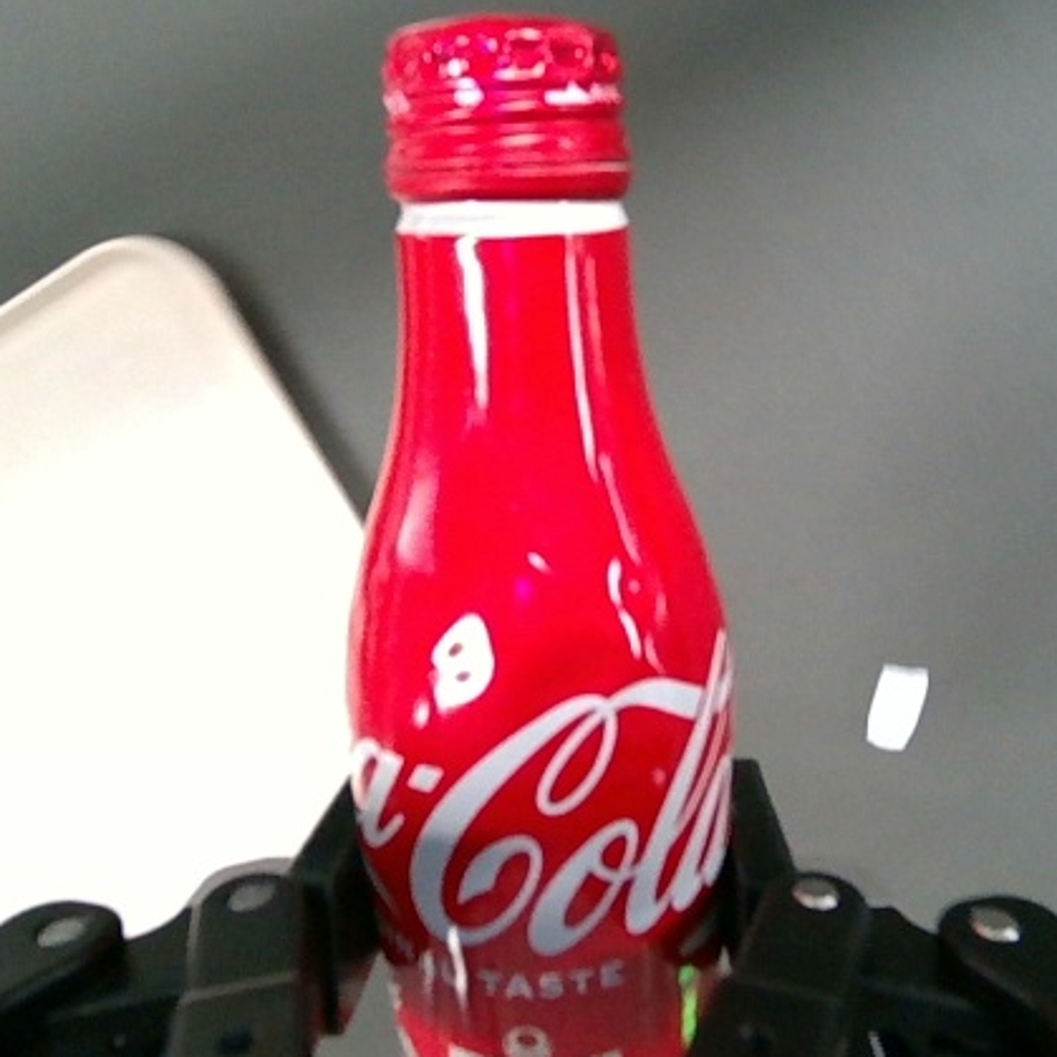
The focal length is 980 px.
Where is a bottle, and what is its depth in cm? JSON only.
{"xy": [541, 722], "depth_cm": 11.0}
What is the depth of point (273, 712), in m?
0.381
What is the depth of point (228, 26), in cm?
35.3
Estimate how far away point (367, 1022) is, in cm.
39.4
